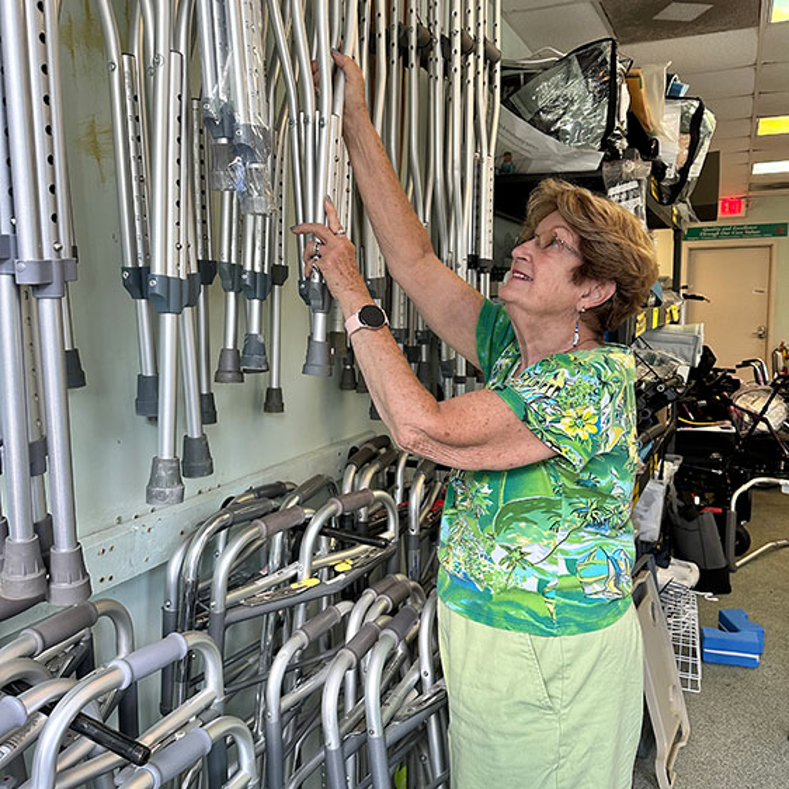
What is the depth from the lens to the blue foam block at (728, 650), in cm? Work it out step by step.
Opposite edges: (701, 644), (763, 650)
Real size across the view ≈ 24.8 cm
Size in pixels = √((763 - 701)² + (650 - 644)²) = 62 px
Focal length ≈ 750 px
Depth = focal length · real size / size in pixels = 750 · 24.8 / 62 = 300.0 cm
